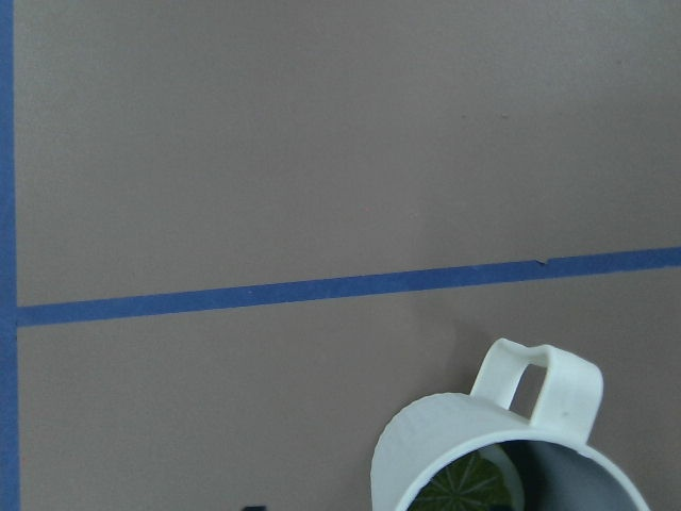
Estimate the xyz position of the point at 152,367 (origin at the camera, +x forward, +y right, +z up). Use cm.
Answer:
(24.3, -9.3, -5.4)

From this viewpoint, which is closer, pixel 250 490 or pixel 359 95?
pixel 250 490

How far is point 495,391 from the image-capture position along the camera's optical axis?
0.743 ft

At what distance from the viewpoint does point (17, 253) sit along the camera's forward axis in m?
0.250

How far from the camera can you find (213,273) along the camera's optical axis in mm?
248

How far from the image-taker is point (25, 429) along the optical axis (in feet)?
0.790

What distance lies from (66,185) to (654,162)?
0.301m

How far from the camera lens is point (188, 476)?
0.238 meters

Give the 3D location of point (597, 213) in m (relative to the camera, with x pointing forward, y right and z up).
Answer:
(0.249, 0.129, 0.023)

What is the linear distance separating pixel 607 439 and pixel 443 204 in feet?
0.454

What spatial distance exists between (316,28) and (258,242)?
11.8 centimetres

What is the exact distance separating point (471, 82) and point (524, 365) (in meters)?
0.145

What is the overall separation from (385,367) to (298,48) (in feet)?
0.560

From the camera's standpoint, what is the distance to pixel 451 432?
18.8cm

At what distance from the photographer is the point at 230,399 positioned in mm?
241

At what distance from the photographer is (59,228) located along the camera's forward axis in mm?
251

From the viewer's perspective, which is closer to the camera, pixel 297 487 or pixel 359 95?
pixel 297 487

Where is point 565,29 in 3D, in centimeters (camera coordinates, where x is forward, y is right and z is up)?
(26.0, 11.8, 12.1)

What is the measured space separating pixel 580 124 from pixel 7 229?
29.8cm

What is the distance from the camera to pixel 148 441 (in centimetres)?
24.0
